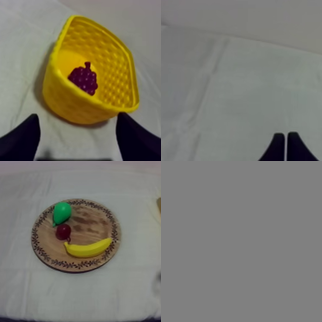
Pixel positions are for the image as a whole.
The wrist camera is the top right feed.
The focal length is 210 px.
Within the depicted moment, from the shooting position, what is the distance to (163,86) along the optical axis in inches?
16.90

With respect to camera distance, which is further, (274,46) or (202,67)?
(274,46)

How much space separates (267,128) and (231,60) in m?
0.241

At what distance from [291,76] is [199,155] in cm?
32.7

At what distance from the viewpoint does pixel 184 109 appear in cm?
38.5

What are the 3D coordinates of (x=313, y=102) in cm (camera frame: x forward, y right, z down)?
(45.9, 16.2, 5.0)

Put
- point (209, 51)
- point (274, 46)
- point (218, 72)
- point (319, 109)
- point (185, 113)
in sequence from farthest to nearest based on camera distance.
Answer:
1. point (274, 46)
2. point (209, 51)
3. point (218, 72)
4. point (319, 109)
5. point (185, 113)

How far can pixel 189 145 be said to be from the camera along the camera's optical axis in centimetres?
32.0

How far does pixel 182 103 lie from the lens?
39.6 cm

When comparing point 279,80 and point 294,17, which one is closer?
point 279,80

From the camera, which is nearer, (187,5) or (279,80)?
(279,80)

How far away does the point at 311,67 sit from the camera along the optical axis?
59.3 cm

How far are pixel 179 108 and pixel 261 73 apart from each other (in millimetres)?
230

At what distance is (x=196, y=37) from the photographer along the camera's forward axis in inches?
25.09

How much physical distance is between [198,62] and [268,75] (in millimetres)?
179

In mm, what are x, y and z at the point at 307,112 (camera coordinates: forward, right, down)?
(426, 139, 69)

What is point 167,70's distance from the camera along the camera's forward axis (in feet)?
1.563

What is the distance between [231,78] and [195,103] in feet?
0.399

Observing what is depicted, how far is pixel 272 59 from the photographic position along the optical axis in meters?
0.596

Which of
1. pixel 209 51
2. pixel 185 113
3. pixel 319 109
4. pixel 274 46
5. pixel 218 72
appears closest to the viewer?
pixel 185 113

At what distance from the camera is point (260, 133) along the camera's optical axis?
36.1cm

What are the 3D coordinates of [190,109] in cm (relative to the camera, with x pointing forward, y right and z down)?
(38.7, -9.7, 5.3)

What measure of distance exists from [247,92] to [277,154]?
0.363m
